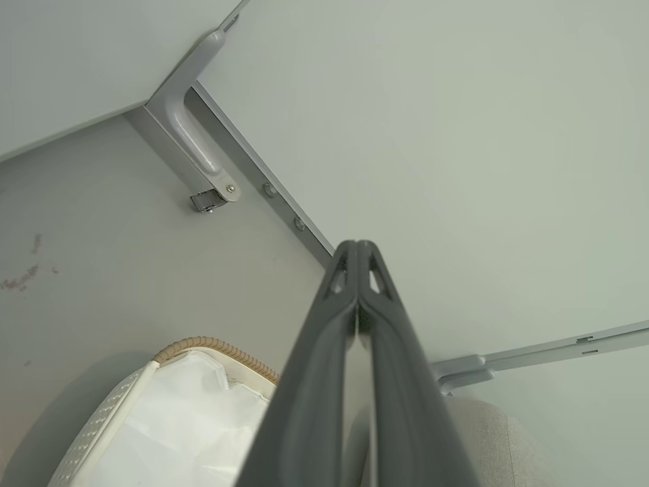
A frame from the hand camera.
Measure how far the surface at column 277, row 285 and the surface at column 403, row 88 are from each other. roughly 451 millimetres
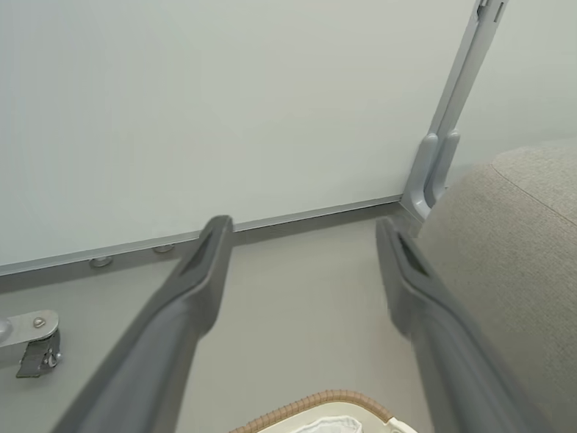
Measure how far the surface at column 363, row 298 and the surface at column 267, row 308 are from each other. roughly 185 millimetres
